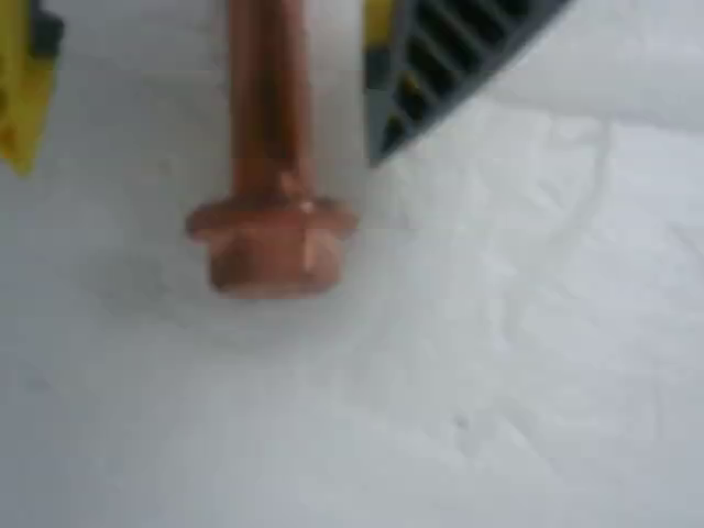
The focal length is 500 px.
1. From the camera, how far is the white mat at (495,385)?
14cm
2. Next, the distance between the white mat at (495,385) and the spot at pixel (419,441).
3cm
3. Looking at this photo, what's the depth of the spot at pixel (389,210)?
15cm
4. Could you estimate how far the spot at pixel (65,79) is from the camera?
15cm
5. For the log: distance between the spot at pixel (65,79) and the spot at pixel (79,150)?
2cm
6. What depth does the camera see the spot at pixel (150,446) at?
14cm
